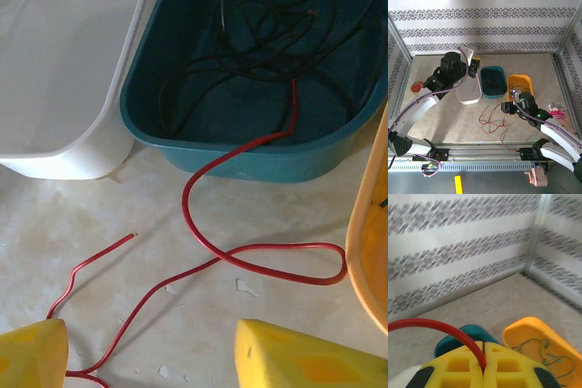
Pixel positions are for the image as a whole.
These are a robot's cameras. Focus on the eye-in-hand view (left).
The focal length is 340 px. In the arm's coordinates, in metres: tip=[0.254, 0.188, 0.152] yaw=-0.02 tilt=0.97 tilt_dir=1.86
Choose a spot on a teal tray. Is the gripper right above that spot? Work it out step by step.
Teal tray: at (252, 159)
Where the gripper would land: (242, 355)
Error right in the image: about 0.029 m
Error up in the image: about 0.102 m
Image right, in the arm's axes = (cos(yaw), sin(yaw)) = (cos(-0.02), sin(-0.02)) = (1.000, -0.020)
Image up, in the arm's axes = (-sin(yaw), cos(yaw)) = (0.020, 1.000)
Move = error right * image right + error up * image up = 0.029 * (1.000, -0.020) + 0.102 * (0.020, 1.000) = (0.031, 0.101) m
Goal = tip + move = (0.254, 0.188) + (0.031, 0.101) = (0.285, 0.289) m
Distance to move = sqrt(0.031^2 + 0.101^2) = 0.106 m
Lined up (within 0.02 m)? 0.106 >= 0.02, so no
